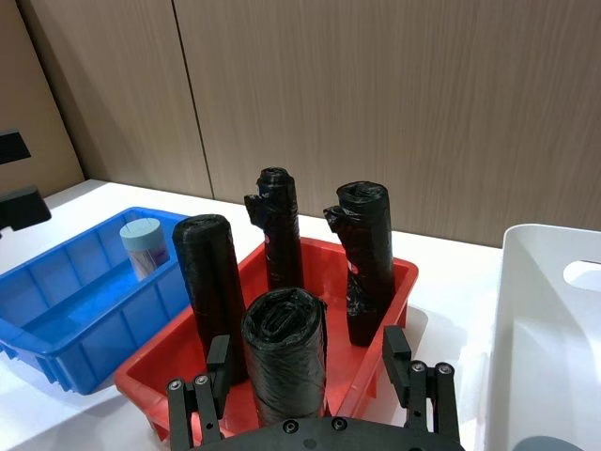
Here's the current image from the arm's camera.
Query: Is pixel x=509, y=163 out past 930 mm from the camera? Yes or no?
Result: no
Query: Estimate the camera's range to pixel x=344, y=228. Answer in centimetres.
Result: The camera is 32.5 cm from pixel x=344, y=228.
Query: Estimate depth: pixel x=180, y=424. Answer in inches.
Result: 4.8 in or so.
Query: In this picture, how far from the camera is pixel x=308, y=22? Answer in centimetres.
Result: 49.3 cm or so.
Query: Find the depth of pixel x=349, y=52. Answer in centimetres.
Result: It's roughly 48.7 cm from the lens.
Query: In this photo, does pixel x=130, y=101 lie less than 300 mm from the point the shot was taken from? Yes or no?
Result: no
